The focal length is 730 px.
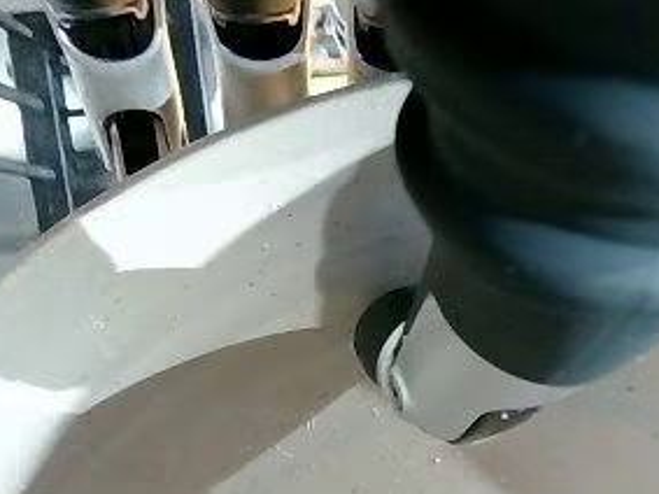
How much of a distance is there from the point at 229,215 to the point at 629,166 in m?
0.058

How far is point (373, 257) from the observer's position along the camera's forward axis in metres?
0.109

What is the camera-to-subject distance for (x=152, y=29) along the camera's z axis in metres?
0.131

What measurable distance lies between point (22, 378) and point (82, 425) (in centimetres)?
1.2

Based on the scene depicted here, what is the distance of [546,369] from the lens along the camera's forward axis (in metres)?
0.078

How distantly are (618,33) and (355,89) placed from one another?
5.0cm

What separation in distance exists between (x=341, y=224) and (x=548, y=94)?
5.3 cm

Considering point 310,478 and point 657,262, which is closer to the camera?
point 657,262

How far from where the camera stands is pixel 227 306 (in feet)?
0.351

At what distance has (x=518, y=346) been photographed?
76 mm

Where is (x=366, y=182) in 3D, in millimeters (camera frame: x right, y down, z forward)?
(5, -9, 104)

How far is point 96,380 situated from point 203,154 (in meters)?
0.037

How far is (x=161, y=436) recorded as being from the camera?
0.110 metres

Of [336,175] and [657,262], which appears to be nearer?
[657,262]

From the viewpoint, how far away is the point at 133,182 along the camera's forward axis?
0.313 feet

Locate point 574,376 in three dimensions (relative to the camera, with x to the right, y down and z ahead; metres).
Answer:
(0.027, 0.014, 0.078)

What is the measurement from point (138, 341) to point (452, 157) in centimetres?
5.9

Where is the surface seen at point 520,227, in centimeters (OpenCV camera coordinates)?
(1.7, -0.2, 6.4)

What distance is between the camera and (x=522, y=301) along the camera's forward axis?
0.226 ft

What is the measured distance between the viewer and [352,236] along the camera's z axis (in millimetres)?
107
